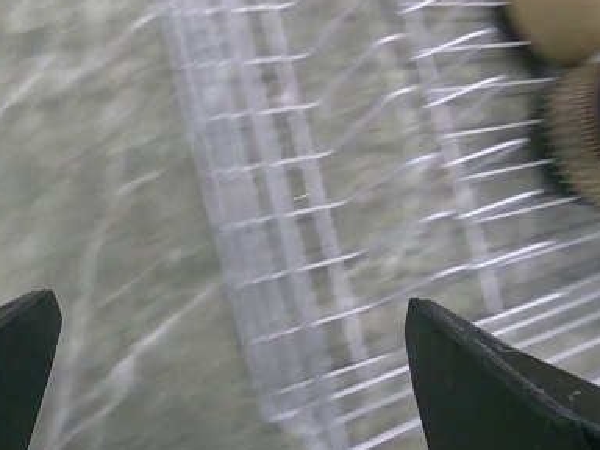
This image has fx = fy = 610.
- For this image, is the camera closer to point (174, 299) or not, when compared with point (466, 155)? Return JSON.
- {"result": true}
- whether point (94, 146) is farther from the viewer than the rack at (382, 171)
Return JSON.
- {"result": false}
- Using depth, how far is point (571, 213) from the rack at (382, 171)? [cm] Return JSON.
- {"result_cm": 18.1}
- In this picture, how far from the camera is point (411, 194)? [cm] Return JSON.
- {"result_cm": 41.5}
- how far between point (466, 155) and point (174, 299)
[cm] Return JSON.
- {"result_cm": 24.0}
- Between point (94, 146) and point (236, 178), how far is it? [cm] Return JSON.
- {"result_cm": 8.2}
- Give me the direct distance from point (547, 121) to point (411, 194). [cm] Return JSON.
- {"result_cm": 12.0}
